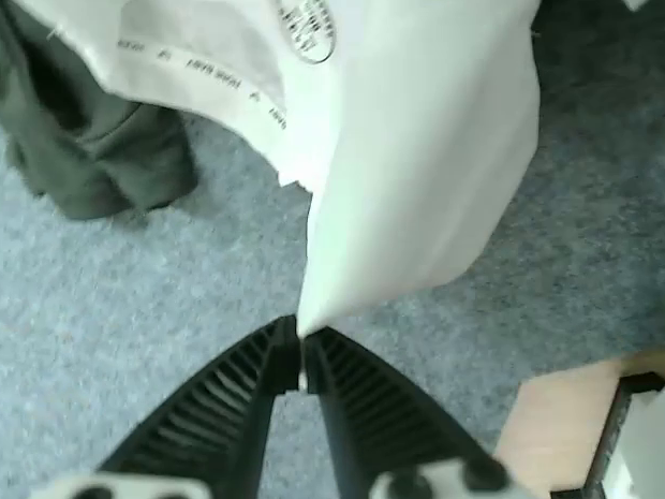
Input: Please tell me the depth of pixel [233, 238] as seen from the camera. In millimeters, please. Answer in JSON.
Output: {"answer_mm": 255}
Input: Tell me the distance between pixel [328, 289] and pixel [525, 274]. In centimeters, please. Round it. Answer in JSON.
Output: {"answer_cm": 11}
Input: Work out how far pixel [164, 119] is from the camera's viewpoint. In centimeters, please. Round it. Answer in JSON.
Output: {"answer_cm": 24}
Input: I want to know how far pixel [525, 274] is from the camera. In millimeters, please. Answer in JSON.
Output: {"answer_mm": 211}
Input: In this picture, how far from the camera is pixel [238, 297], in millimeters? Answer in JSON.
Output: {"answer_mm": 263}
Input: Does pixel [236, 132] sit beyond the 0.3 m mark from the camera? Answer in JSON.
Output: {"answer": false}
